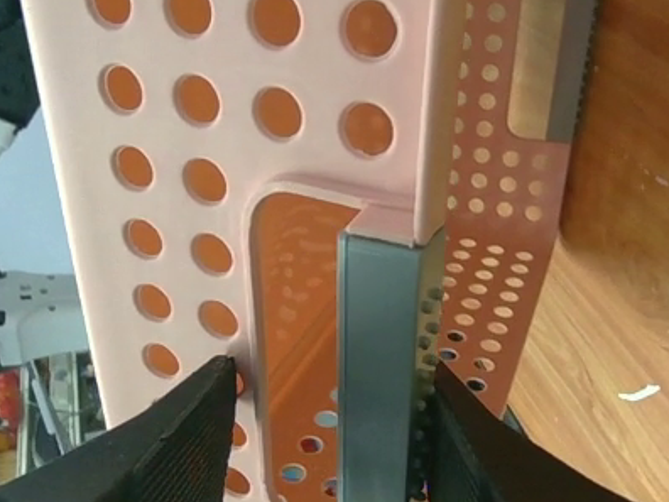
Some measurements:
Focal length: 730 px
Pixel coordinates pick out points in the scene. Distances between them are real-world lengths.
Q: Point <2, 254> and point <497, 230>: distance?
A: 72.9 cm
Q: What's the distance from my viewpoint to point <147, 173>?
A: 13.6 cm
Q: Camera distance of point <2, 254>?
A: 89.8 cm
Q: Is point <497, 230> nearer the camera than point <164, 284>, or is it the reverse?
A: point <164, 284>
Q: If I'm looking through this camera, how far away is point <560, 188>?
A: 35.7 cm
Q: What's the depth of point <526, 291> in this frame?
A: 33.5 cm
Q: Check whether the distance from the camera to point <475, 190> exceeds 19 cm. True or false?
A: true
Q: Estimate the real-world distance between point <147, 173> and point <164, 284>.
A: 2.2 cm
